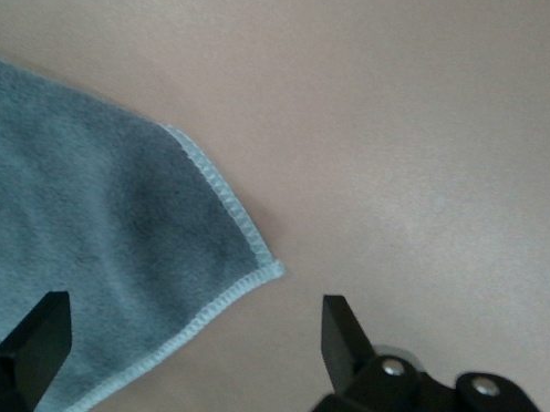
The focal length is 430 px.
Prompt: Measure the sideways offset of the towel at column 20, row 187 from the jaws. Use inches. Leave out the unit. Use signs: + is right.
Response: -2.9

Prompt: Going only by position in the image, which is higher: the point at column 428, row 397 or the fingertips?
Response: the fingertips

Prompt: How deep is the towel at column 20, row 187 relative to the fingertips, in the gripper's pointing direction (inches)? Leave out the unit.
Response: 0.6

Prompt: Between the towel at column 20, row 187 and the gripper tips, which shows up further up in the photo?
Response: the towel at column 20, row 187

